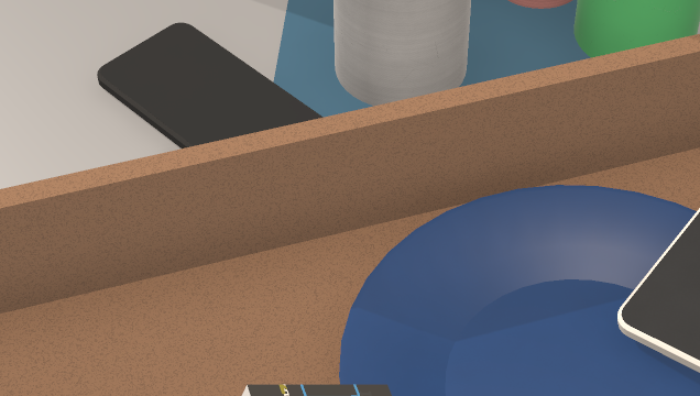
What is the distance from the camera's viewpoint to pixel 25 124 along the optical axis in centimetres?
79.6

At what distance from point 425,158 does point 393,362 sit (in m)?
0.111

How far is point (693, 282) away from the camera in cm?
67.6

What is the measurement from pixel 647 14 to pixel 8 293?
0.377 metres

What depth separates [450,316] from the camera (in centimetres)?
68.5

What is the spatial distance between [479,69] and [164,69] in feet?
0.596

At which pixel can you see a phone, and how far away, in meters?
[197,89], 0.801 meters

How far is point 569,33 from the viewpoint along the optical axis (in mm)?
844

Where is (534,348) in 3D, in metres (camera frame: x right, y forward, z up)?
(0.088, 0.675, -0.072)

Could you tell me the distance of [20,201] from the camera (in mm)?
651

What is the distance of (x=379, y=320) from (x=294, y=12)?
0.850 feet

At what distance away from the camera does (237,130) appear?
77.8 centimetres

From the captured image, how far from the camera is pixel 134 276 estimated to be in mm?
708

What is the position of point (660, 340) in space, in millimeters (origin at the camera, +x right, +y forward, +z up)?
(144, 659, -66)

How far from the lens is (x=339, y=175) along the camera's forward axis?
702 millimetres
